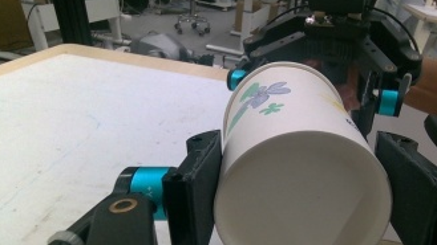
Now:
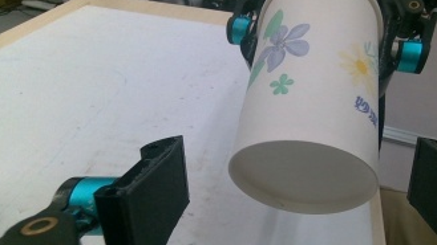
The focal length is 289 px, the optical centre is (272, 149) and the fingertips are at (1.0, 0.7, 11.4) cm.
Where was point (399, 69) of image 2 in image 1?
[380, 112]
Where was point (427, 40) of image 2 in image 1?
[401, 91]
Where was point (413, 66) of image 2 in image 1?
[392, 110]
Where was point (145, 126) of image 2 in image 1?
[116, 170]
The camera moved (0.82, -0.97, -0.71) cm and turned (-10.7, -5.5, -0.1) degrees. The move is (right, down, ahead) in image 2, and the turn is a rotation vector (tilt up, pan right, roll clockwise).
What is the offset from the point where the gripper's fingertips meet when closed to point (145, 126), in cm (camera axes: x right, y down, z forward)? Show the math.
Match in image 1: (116, 170)
Lens distortion: small
With the camera's turn undone = (116, 170) rotated by (10.7, 5.5, 0.1) degrees = (150, 116)
Parallax in y = 116 - 126 = -10 px
Pixels from centre = 116 - 149 = -33 px
Depth = (focal length · move down - pixels from centre · move ahead) / parallax = (289 · (-0.97) - (-33) · (-0.71)) / (-10) = (-280.33 - 23.43) / (-10) = -303.76 / (-10) = 30.4 cm
Right of the camera = (x - centre x) · depth / focal length = (145 - 272) · 30.4 / 289 = -13.4 cm
Down from the camera = (y - centre y) · depth / focal length = (126 - 149) · 30.4 / 289 = -2.4 cm
From the fingertips = (right, down, depth) - fingertips = (-13.4, -2.4, 30.4) - (1.0, 0.7, 11.4) = (-14.4, -3.1, 19.0) cm
Between the fingers? no
